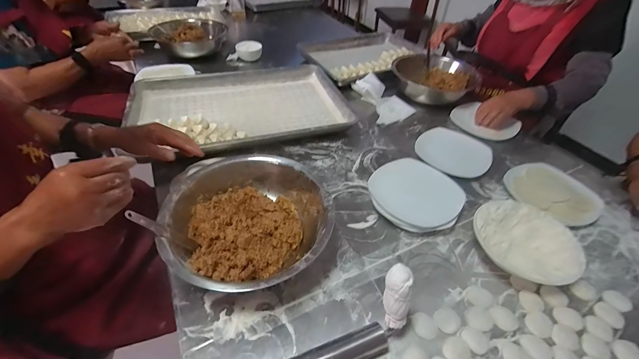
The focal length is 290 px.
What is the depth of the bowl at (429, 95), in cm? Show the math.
Opposite edges: (392, 71), (481, 79)
True size ≈ 29.6 cm
Size in pixels = √((481 − 392)² + (79 − 71)²) = 89 px
Distance = focal length × true size ÷ size in pixels = 290 × 29.6 ÷ 89 = 96.4 cm
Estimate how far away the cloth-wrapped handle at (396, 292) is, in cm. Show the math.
Opposite edges: (401, 263), (392, 329)
True size ≈ 8.9 cm
Size in pixels = √((401 − 392)² + (329 − 263)²) = 67 px
Distance = focal length × true size ÷ size in pixels = 290 × 8.9 ÷ 67 = 38.5 cm
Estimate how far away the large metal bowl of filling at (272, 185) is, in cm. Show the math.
Opposite edges: (157, 218), (334, 218)
True size ≈ 31.6 cm
Size in pixels = 334 − 157 = 177 px
Distance = focal length × true size ÷ size in pixels = 290 × 31.6 ÷ 177 = 51.8 cm
